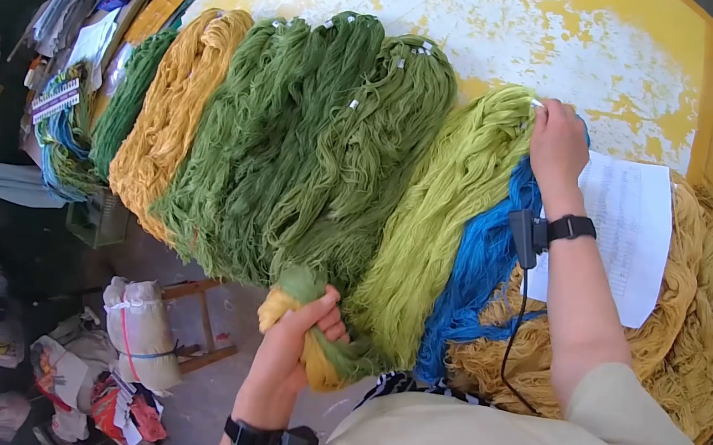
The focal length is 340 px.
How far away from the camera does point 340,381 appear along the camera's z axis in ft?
1.201

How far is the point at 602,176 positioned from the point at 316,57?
20.56 inches

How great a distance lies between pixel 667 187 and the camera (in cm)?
37.2

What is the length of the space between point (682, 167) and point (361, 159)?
2.213 ft

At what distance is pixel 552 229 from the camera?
33.6cm

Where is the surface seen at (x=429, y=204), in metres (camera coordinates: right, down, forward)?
(0.115, -0.029, 0.534)

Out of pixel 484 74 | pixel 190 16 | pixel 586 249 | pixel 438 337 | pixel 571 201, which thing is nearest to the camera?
pixel 586 249

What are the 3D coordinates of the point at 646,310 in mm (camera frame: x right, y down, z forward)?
(394, 112, 330)

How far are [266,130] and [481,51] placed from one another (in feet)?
1.417

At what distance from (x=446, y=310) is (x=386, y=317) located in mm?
98

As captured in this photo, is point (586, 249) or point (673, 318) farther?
point (673, 318)

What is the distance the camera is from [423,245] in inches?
21.02

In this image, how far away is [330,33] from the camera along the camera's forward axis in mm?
566

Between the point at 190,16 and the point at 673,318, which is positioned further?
the point at 190,16

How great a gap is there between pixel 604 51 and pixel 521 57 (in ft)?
0.706

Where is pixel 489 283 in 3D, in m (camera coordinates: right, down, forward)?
(0.207, 0.094, 0.501)

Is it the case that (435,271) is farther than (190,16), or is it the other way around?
(190,16)

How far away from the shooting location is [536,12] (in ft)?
1.831

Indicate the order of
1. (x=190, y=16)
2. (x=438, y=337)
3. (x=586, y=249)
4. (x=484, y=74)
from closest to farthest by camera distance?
(x=586, y=249) → (x=438, y=337) → (x=484, y=74) → (x=190, y=16)

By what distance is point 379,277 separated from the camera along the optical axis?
537mm

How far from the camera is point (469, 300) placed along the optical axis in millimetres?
515

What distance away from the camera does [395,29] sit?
629 millimetres

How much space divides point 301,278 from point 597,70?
69.1cm
